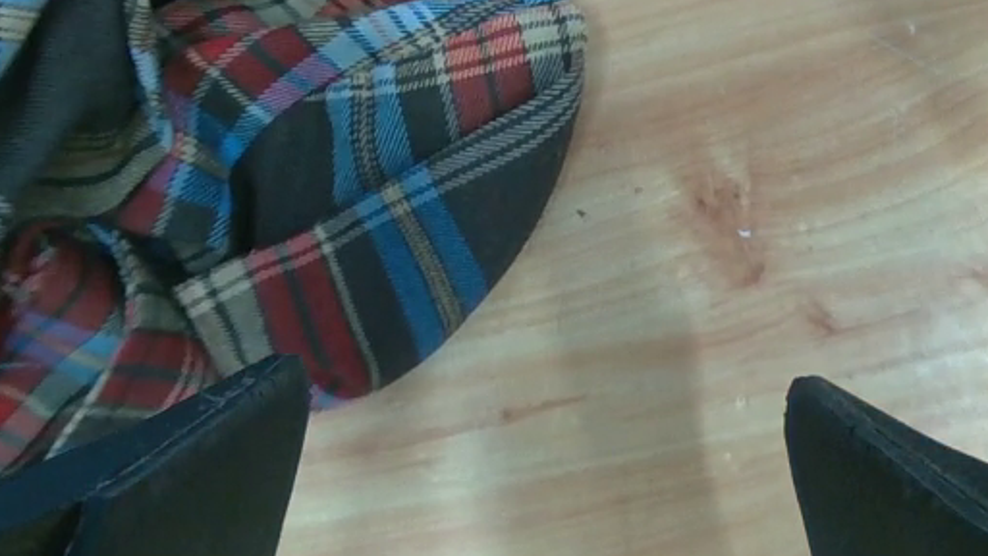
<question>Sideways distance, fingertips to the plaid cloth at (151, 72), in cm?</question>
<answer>Left 7.9 centimetres</answer>
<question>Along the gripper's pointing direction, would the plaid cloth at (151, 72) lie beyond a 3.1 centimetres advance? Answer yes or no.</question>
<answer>Yes</answer>
